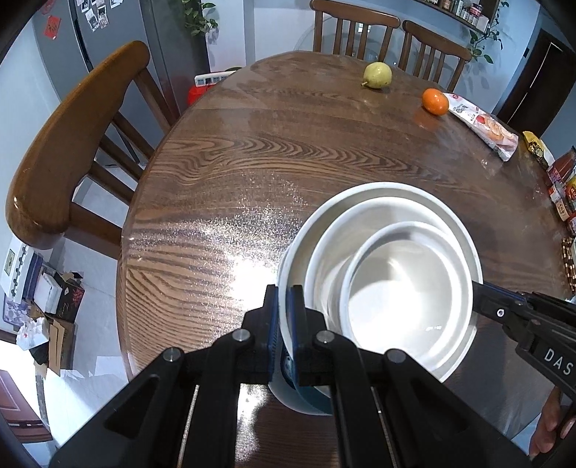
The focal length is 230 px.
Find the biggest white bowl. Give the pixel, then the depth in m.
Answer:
[289, 259], 0.119 m

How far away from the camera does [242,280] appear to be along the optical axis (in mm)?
190

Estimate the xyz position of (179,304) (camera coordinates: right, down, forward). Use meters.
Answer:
(-0.096, 0.062, 0.176)

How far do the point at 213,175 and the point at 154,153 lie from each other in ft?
0.371

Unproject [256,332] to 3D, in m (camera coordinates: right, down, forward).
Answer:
(-0.012, 0.038, 0.081)

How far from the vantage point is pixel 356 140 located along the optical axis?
27.6 centimetres

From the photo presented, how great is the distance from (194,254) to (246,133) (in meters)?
0.173

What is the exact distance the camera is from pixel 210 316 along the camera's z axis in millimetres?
174

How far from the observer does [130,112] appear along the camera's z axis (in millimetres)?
827

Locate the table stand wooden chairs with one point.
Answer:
[352, 27]

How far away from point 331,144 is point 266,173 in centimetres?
9.6

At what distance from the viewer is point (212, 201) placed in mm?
224

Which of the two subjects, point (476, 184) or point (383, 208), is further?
point (476, 184)

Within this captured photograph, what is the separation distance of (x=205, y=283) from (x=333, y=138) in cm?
23.3

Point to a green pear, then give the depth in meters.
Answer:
[377, 75], 0.321 meters

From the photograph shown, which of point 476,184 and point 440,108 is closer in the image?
point 476,184

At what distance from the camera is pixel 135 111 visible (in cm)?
82.3

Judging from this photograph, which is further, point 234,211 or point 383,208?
point 234,211

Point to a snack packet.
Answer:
[484, 127]

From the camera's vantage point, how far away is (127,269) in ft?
0.610

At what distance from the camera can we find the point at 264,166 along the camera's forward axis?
247 mm
